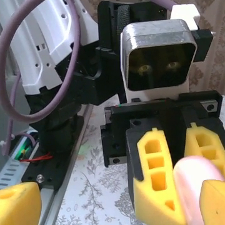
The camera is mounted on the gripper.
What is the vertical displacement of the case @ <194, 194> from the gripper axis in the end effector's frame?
down by 0.025 meters
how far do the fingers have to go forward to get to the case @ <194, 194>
0.022 meters
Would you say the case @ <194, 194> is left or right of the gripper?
right
